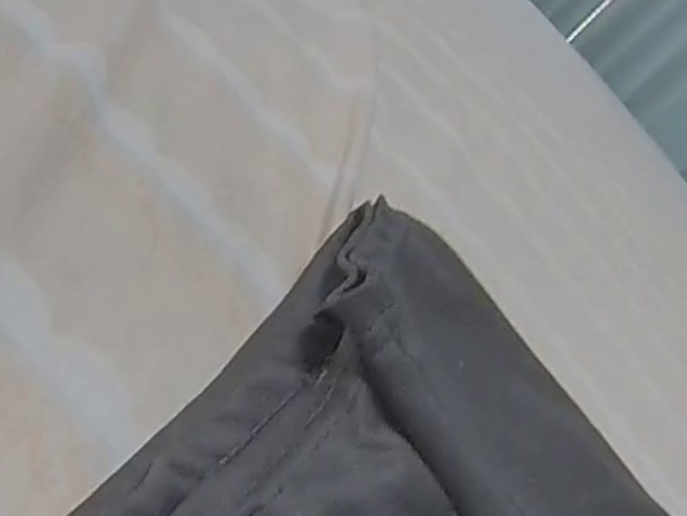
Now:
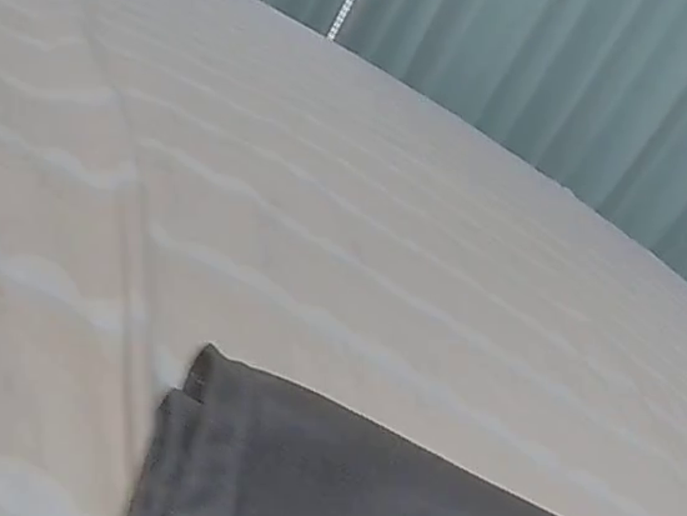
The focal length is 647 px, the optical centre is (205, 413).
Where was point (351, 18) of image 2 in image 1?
[595, 27]
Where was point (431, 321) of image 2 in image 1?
[566, 291]
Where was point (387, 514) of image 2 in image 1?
[482, 374]
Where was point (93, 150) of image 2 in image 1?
[339, 58]
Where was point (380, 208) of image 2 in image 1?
[557, 194]
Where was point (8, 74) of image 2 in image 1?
out of view
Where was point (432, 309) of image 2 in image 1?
[571, 284]
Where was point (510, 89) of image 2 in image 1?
out of view
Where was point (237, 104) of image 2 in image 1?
[464, 65]
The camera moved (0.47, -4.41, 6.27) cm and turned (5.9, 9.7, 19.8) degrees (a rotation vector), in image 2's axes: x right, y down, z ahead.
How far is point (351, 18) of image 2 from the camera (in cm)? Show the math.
Match in image 1: (595, 27)
Lens distortion: too large to triangulate
Estimated depth ≈ 136.7 cm
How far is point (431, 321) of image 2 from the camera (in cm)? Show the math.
Match in image 1: (566, 291)
Lens distortion: too large to triangulate
Estimated depth ≈ 31.3 cm
